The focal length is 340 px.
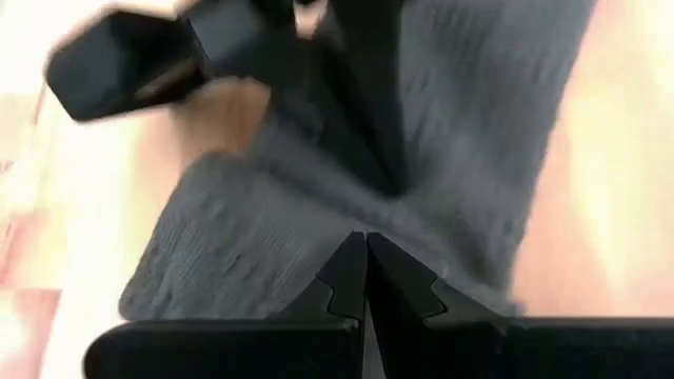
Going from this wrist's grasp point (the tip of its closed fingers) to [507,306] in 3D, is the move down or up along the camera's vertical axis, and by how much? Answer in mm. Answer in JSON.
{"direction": "down", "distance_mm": 24}

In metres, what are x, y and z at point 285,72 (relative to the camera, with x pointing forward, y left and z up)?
(0.138, 0.021, 0.048)

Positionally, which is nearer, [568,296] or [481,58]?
[568,296]

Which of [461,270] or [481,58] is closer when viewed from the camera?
[461,270]

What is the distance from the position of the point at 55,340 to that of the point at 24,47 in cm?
17.5

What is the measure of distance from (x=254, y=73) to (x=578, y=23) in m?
0.152

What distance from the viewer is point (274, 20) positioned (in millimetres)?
125

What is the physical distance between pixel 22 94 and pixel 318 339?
24.5 cm

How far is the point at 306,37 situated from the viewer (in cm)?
14.0

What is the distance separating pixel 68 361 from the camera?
13.7 cm

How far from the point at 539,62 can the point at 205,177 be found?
160mm

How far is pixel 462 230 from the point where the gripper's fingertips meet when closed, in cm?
4.6

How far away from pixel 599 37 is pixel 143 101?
20.9 cm

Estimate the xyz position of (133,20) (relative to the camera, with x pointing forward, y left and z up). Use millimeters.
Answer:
(127, 76, 64)

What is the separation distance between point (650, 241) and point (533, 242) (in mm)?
41

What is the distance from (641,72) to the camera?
14.8cm

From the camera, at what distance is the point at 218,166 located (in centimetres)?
15.3

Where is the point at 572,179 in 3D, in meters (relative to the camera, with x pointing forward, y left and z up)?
(0.137, -0.095, 0.005)

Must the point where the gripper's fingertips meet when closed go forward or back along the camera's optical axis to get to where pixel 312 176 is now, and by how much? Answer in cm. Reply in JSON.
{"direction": "forward", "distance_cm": 4.1}

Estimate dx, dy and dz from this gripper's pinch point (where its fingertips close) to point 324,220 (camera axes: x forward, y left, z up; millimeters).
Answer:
(34, 16, 6)

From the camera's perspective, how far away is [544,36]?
0.523 ft

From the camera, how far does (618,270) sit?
0.407 ft

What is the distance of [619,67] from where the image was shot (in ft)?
0.493

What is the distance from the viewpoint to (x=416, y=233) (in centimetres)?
13.7

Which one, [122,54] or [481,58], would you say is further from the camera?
[481,58]
